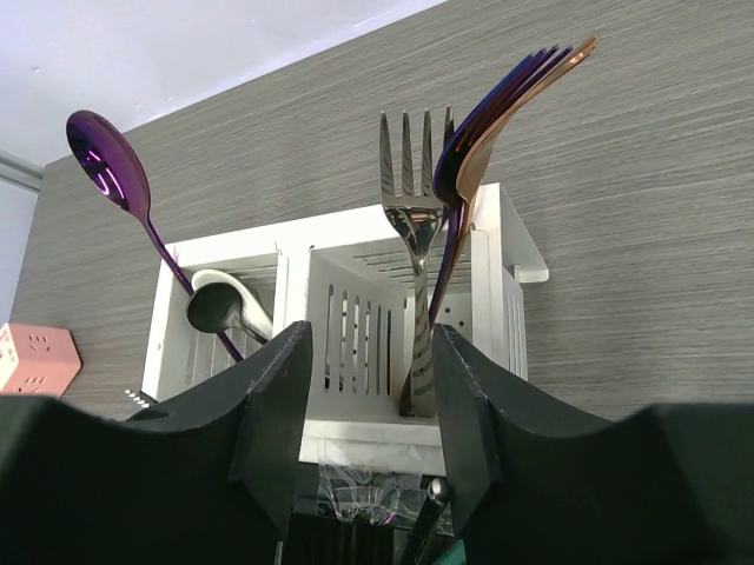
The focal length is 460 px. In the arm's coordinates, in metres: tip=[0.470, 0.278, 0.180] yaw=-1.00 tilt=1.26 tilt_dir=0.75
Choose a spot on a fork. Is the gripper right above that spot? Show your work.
Fork: at (412, 212)
Going straight down, the gripper lands at: (499, 387)
Error right in the image ≈ 0.011 m (measured parallel to the ground, though from here the point appears left of the landing spot)
Error up in the image ≈ 0.049 m
Image right, in the arm's axes = (cos(yaw), sin(yaw)) = (cos(-1.00), sin(-1.00)) = (0.540, -0.841)
Image up, in the arm's axes = (-sin(yaw), cos(yaw)) = (0.841, 0.540)
Move = error right · image right + error up · image up = 0.011 · (0.540, -0.841) + 0.049 · (0.841, 0.540) = (0.047, 0.017) m
Goal = tip + move = (0.470, 0.278) + (0.047, 0.017) = (0.517, 0.295) m
Length of the move = √(0.047² + 0.017²) = 0.050 m
Lined up (within 0.02 m)? 0.050 ≥ 0.02, so no
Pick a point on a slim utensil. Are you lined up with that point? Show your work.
Slim utensil: at (100, 147)
Going straight down, the gripper lands at: (499, 387)
Error right in the image ≈ -0.137 m
Error up in the image ≈ 0.102 m
Image right, in the arm's axes = (cos(yaw), sin(yaw)) = (cos(-1.00), sin(-1.00)) = (0.540, -0.841)
Image up, in the arm's axes = (-sin(yaw), cos(yaw)) = (0.841, 0.540)
Move = error right · image right + error up · image up = -0.137 · (0.540, -0.841) + 0.102 · (0.841, 0.540) = (0.012, 0.170) m
Goal = tip + move = (0.470, 0.278) + (0.012, 0.170) = (0.482, 0.448) m
Length of the move = √(0.012² + 0.170²) = 0.170 m
Lined up (within 0.02 m)? 0.170 ≥ 0.02, so no
